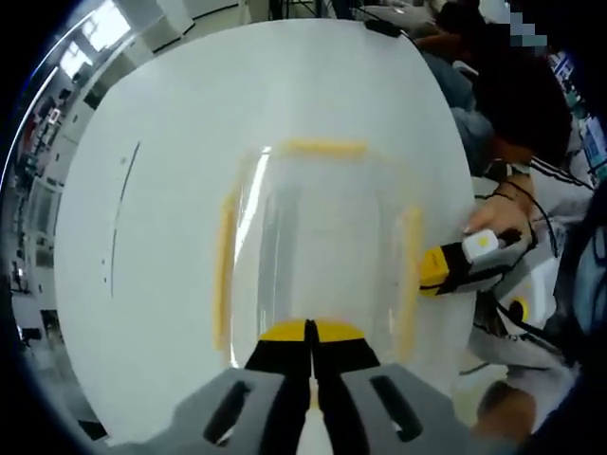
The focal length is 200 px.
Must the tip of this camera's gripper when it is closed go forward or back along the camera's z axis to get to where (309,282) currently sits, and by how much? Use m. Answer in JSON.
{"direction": "forward", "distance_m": 0.078}

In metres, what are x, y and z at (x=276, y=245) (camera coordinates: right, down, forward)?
(-0.034, 0.021, 0.211)

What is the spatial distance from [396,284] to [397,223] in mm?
68

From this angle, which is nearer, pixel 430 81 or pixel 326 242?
pixel 326 242

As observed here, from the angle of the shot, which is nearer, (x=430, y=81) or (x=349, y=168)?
(x=349, y=168)

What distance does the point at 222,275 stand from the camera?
0.208 m

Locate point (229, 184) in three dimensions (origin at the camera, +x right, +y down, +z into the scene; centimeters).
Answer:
(-9.6, -5.2, 22.8)

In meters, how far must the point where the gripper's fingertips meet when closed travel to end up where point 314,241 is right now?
0.093

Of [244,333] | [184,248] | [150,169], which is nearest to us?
[244,333]

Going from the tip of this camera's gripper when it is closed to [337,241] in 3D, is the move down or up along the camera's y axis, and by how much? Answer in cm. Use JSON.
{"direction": "up", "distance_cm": 3.5}

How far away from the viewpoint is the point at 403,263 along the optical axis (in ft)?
0.654

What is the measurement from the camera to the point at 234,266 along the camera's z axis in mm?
209

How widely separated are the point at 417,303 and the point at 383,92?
11.91 inches

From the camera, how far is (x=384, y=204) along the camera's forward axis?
21.3 cm

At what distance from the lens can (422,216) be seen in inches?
8.17

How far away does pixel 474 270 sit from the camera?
0.452 feet

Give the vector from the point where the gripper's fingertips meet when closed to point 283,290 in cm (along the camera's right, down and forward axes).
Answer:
(-2.4, 1.6, 7.7)

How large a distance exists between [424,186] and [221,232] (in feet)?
0.821

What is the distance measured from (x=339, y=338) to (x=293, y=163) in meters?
0.197

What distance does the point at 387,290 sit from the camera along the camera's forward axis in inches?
7.68

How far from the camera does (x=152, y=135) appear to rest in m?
0.261

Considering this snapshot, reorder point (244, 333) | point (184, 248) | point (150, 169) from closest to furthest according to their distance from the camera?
point (244, 333) < point (184, 248) < point (150, 169)

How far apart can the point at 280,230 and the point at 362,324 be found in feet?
0.444

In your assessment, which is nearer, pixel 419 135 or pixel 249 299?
pixel 249 299

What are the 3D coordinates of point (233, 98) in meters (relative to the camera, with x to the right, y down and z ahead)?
(-0.120, -0.207, 0.259)

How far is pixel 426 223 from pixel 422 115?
173 mm

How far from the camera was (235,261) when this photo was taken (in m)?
0.210
